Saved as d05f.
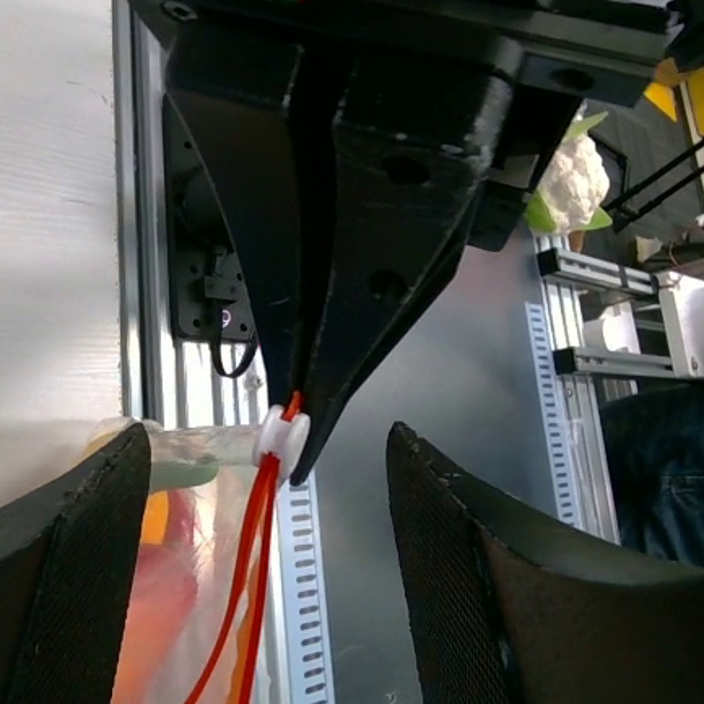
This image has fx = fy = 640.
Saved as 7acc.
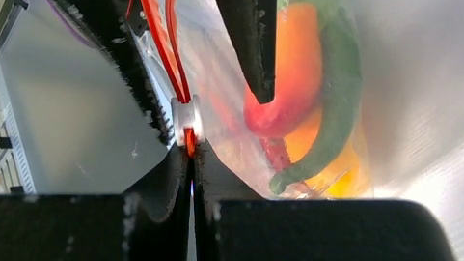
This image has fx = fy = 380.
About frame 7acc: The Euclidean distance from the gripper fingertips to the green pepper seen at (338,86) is 25 cm.
